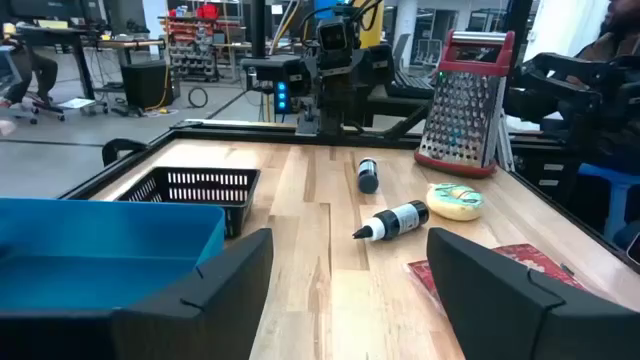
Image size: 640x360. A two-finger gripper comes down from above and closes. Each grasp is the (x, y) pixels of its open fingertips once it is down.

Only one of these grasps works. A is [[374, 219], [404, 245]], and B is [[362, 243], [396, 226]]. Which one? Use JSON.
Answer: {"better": "A", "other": "finger_hits_object"}

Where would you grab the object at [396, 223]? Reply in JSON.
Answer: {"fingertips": [[358, 224], [388, 249]]}

